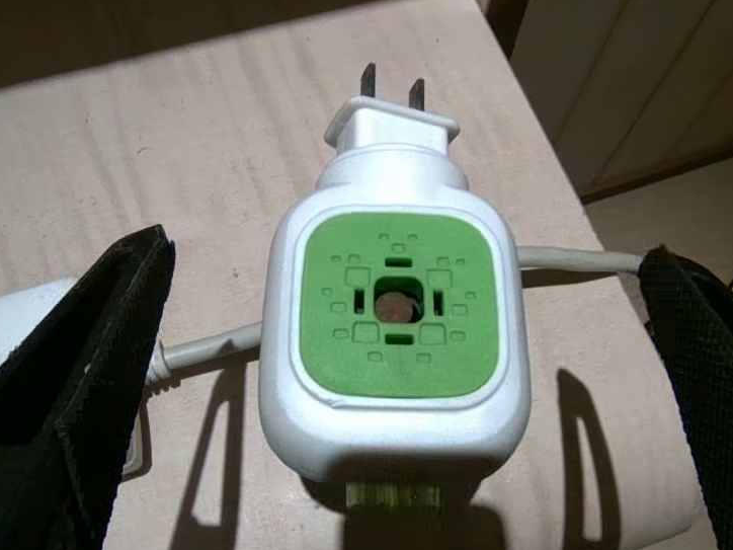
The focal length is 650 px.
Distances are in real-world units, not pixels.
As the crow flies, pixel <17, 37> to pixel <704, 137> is 107.0 cm.
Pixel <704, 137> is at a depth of 107.3 cm.
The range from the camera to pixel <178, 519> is 19.1 cm.
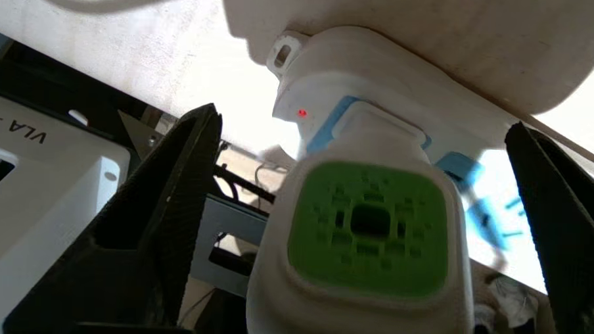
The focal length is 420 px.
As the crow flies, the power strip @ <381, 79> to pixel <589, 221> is 8.0 cm.
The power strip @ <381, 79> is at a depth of 14.5 cm.
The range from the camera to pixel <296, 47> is 16.1 cm.
